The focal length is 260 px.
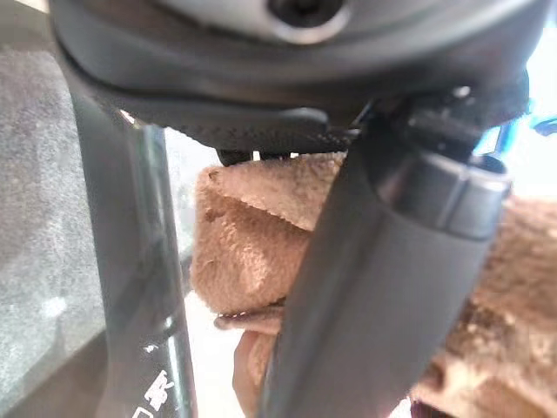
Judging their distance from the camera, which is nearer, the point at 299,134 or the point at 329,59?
the point at 329,59

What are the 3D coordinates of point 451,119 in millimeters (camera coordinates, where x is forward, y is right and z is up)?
(52, 32, 20)

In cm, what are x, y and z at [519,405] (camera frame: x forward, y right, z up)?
(7.7, 6.9, -5.6)

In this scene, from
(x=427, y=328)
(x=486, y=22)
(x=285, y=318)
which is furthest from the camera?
(x=285, y=318)

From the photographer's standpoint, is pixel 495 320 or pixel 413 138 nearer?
pixel 413 138

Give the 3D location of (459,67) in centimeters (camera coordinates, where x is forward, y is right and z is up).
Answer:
(4.7, 3.0, 2.7)

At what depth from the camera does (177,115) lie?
62 mm

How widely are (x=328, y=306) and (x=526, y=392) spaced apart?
0.060 metres

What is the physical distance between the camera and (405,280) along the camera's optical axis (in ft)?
0.207

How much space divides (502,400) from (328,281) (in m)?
0.068

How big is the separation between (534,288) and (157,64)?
106 mm

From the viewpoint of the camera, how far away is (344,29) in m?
0.043

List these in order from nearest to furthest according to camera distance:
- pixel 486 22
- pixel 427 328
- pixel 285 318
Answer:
pixel 486 22
pixel 427 328
pixel 285 318

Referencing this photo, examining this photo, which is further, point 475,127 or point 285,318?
point 285,318

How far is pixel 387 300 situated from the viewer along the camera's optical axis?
66 mm

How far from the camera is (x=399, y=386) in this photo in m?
0.074

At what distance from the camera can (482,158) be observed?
0.174 ft

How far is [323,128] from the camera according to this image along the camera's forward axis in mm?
67

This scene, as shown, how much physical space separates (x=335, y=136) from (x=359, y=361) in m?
0.065

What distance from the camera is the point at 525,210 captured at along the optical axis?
76 millimetres

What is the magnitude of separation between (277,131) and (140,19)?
3.5 centimetres

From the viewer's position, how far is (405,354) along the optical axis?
0.234ft
